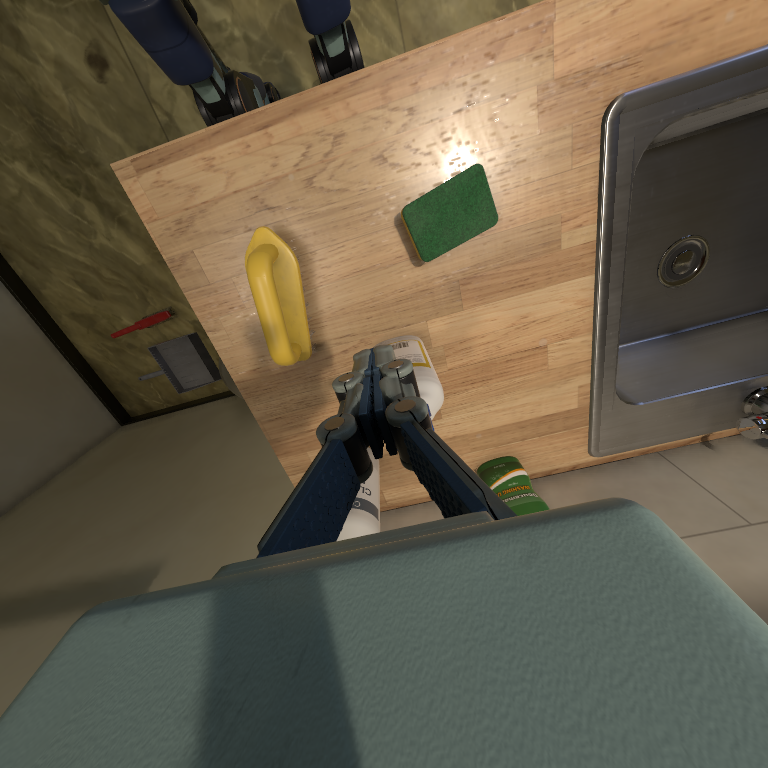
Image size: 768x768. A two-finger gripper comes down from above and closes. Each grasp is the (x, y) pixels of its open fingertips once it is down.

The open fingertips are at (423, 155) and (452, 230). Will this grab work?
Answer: No

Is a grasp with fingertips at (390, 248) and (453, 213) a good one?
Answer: No

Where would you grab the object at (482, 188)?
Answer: [[431, 178], [459, 252]]

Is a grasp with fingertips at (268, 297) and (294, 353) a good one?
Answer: No

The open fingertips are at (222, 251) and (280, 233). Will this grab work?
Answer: No

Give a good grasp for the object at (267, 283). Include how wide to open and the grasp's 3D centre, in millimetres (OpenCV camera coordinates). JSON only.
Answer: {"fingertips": [[241, 291], [309, 315]], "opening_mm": 79, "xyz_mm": [-126, -94, 346]}

